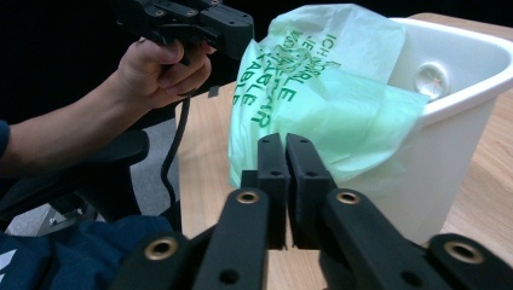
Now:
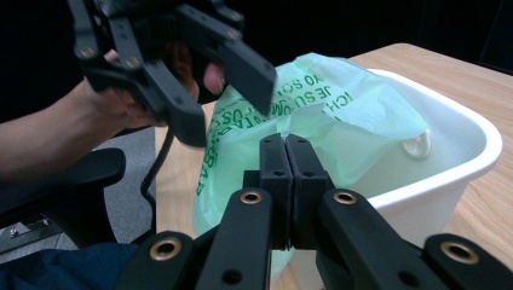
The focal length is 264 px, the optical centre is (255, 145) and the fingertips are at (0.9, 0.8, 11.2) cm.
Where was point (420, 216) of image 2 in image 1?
[433, 145]
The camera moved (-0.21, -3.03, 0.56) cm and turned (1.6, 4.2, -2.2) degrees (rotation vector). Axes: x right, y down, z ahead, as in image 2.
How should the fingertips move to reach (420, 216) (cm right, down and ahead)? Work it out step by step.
Match in image 1: (433, 145)
Lens distortion: small
Without the rotation = (433, 145) rotated by (-1.6, -4.2, 2.2) degrees = (406, 158)
Parallax in y = 158 - 216 = -58 px
Pixels from centre = 158 - 145 = 13 px
Depth = (focal length * move down - pixels from centre * move ahead) / parallax = (264 * (-3.03) - 13 * 0.56) / (-58) = (-799.92 - 7.28) / (-58) = -807.2 / (-58) = 13.9 cm
Right of the camera = (x - centre x) * depth / focal length = (420 - 255) * 13.9 / 264 = 8.7 cm
Down from the camera = (y - centre y) * depth / focal length = (216 - 145) * 13.9 / 264 = 3.7 cm
Offset = (right, down, depth) - fingertips = (8.7, 3.7, 13.9) - (0.9, 0.8, 11.2) = (7.8, 2.9, 2.7) cm
Is that point where the fingertips would close? no
